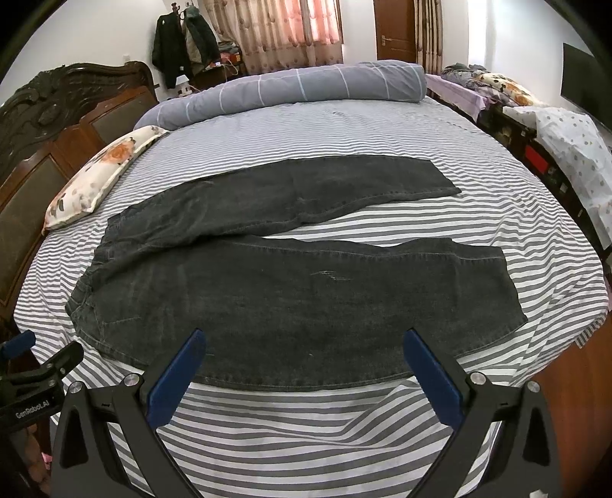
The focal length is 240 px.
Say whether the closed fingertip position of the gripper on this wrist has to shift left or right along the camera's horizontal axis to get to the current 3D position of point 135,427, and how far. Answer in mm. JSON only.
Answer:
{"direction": "left", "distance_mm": 50}

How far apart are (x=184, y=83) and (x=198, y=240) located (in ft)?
7.151

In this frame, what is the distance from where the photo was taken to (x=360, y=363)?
23.8cm

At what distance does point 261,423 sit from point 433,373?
20.9 centimetres

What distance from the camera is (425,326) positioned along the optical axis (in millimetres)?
250

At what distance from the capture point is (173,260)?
349mm

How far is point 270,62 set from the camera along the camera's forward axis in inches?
95.10

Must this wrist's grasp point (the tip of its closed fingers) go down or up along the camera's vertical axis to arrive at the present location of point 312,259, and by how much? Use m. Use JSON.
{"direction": "up", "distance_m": 0.036}

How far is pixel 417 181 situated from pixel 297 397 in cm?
44.4

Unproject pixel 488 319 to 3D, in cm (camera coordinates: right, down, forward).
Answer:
(25.0, 8.1, 23.9)

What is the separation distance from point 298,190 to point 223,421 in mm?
391

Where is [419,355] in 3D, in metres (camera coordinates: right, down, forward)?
(0.051, 0.043, 0.090)

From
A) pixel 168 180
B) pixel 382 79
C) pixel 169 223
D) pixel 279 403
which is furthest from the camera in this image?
pixel 382 79

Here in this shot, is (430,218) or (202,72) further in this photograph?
(202,72)

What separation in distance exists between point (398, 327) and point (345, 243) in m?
0.143

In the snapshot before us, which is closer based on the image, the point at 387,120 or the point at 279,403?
the point at 279,403

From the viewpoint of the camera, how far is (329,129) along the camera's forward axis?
2.081 feet

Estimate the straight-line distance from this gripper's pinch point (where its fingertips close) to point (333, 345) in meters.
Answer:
0.143

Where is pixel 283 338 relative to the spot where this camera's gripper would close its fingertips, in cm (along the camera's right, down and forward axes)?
(-2.6, 5.6, 13.7)

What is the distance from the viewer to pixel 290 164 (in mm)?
497

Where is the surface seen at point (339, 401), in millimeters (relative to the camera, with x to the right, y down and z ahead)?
(38, 152, 219)

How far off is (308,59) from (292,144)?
305.1cm

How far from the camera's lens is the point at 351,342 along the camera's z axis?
253mm

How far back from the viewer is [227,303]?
30.0 cm

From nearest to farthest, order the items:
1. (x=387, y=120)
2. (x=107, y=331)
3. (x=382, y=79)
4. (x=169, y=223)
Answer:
(x=107, y=331), (x=169, y=223), (x=387, y=120), (x=382, y=79)

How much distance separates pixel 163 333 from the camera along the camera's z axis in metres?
0.278

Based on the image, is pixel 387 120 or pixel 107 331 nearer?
pixel 107 331
